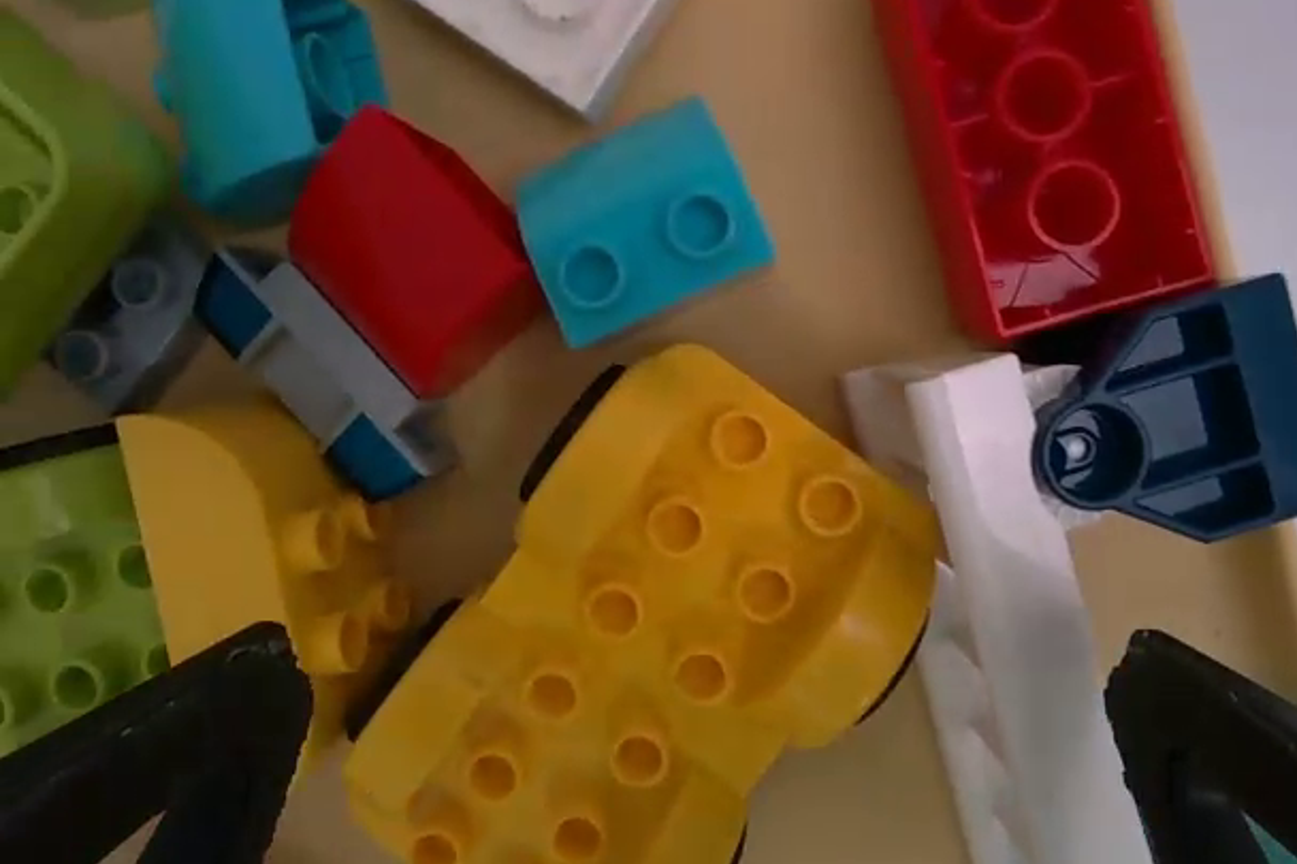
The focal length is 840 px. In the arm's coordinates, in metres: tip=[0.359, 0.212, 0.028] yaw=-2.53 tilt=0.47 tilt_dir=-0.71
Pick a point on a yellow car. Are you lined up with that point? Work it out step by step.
Yellow car: pixel (664, 600)
Going straight down, the gripper lands at: (729, 601)
Offset right in the picture ≈ -0.009 m
Offset up in the picture ≈ 0.000 m
Picture right, in the arm's axes = (cos(yaw), sin(yaw)) = (cos(-2.53), sin(-2.53)) = (-0.819, -0.574)
Picture up, in the arm's axes = (-sin(yaw), cos(yaw)) = (0.574, -0.819)
Move = offset right × picture right + offset up × picture up = -0.009 × (-0.819, -0.574) + 0.000 × (0.574, -0.819) = (0.007, 0.005) m
New position = tip + move = (0.359, 0.212) + (0.007, 0.005) = (0.366, 0.217) m
Distance to move = √(0.007² + 0.005²) = 0.009 m
Lined up (within 0.02 m)? 0.009 < 0.02, so yes
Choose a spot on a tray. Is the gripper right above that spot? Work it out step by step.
Tray: pixel (822, 216)
Going straight down, the gripper lands at: (729, 601)
Offset right in the picture ≈ 0.015 m
Offset up in the picture ≈ 0.062 m
Picture right, in the arm's axes = (cos(yaw), sin(yaw)) = (cos(-2.53), sin(-2.53)) = (-0.819, -0.574)
Picture up, in the arm's axes = (-sin(yaw), cos(yaw)) = (0.574, -0.819)
Move = offset right × picture right + offset up × picture up = 0.015 × (-0.819, -0.574) + 0.062 × (0.574, -0.819) = (0.023, -0.059) m
New position = tip + move = (0.359, 0.212) + (0.023, -0.059) = (0.382, 0.153) m
Distance to move = √(0.023² + (-0.059)²) = 0.063 m
Lined up (within 0.02 m)? 0.063 ≥ 0.02, so no
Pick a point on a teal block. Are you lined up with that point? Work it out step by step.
Teal block: pixel (645, 222)
Going straight down, the gripper lands at: (729, 601)
Offset right in the picture ≈ -0.011 m
Offset up in the picture ≈ 0.056 m
Picture right, in the arm's axes = (cos(yaw), sin(yaw)) = (cos(-2.53), sin(-2.53)) = (-0.819, -0.574)
Picture up, in the arm's axes = (-sin(yaw), cos(yaw)) = (0.574, -0.819)
Move = offset right × picture right + offset up × picture up = -0.011 × (-0.819, -0.574) + 0.056 × (0.574, -0.819) = (0.041, -0.040) m
New position = tip + move = (0.359, 0.212) + (0.041, -0.040) = (0.400, 0.172) m
Distance to move = √(0.041² + (-0.040)²) = 0.057 m
Lined up (within 0.02 m)? 0.057 ≥ 0.02, so no
